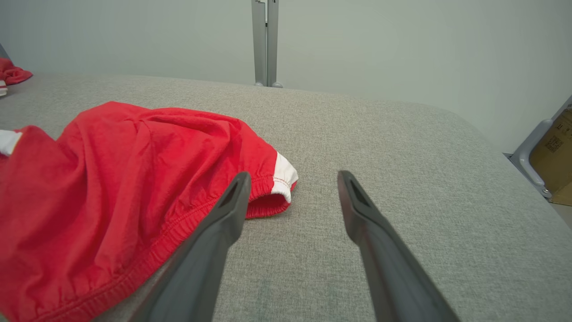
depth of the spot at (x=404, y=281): 59 millimetres
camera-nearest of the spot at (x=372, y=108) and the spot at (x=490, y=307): the spot at (x=490, y=307)
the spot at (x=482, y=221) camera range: 212 millimetres
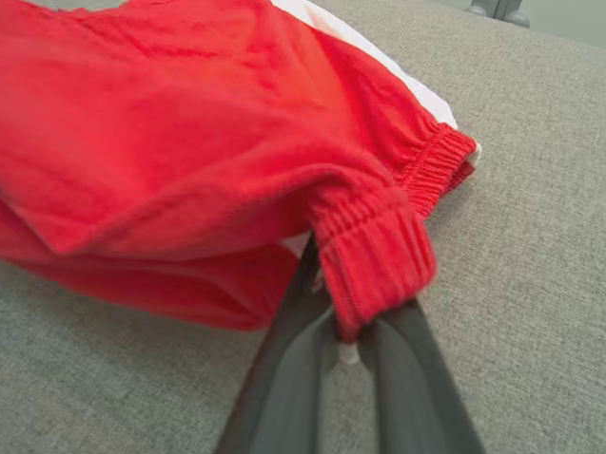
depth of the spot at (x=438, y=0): 672 millimetres
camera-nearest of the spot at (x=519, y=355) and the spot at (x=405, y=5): the spot at (x=519, y=355)
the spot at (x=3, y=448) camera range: 176 millimetres
